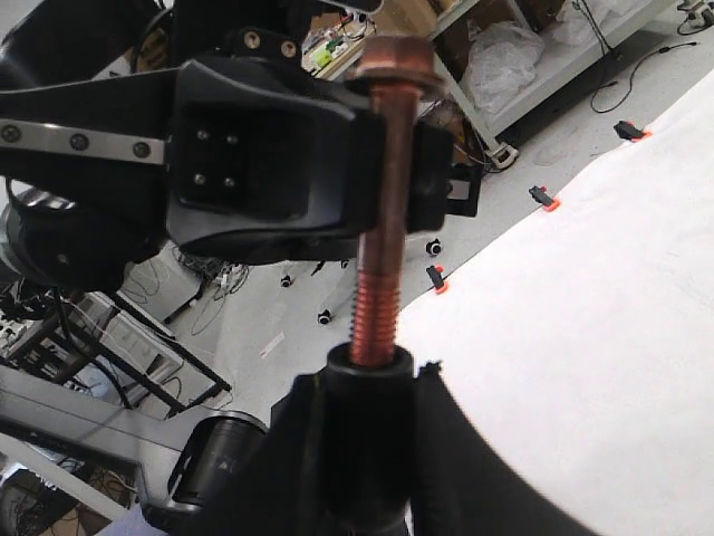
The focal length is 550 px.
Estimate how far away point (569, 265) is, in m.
0.585
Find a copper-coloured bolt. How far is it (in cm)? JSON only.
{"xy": [385, 201], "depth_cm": 10.4}
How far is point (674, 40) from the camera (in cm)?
229.0
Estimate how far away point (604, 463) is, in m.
0.406
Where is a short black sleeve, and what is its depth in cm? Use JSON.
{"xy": [368, 448], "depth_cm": 10.2}
